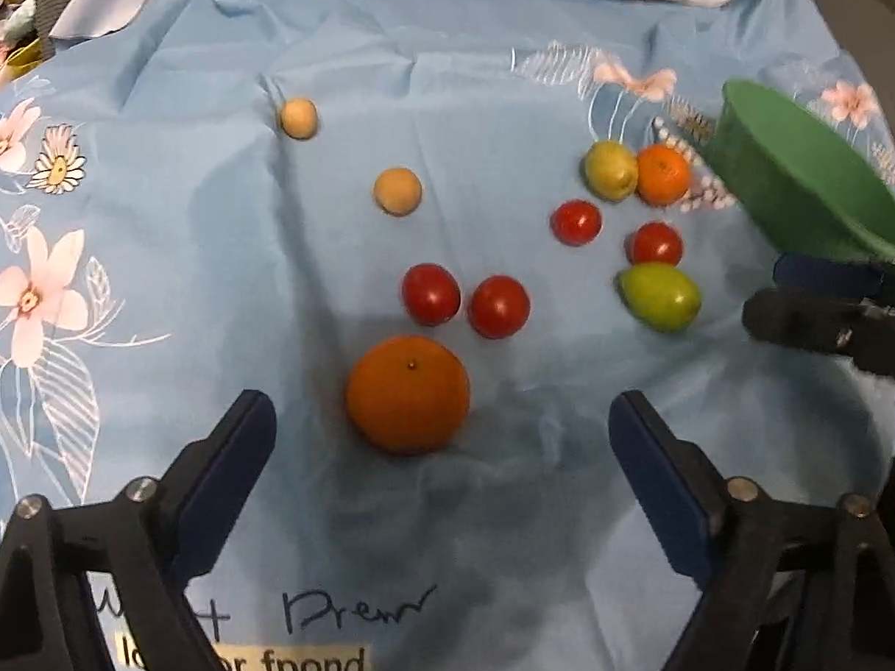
which of the green bowl at pixel (812,195) and the smaller orange at pixel (665,175) does the camera see from farther away Answer: smaller orange
How wide is the large orange at pixel (408,394), for grasping purposes in centimetres? Just the number. Answer: 4.2
Which is further off, the green fruit at pixel (661,294) or the large orange at pixel (408,394)? Answer: green fruit
Roughly how far is the blue flowered cloth at pixel (129,254) from the green bowl at pixel (812,195) in the actual scene in centimetres? Just the number. Answer: 39.3
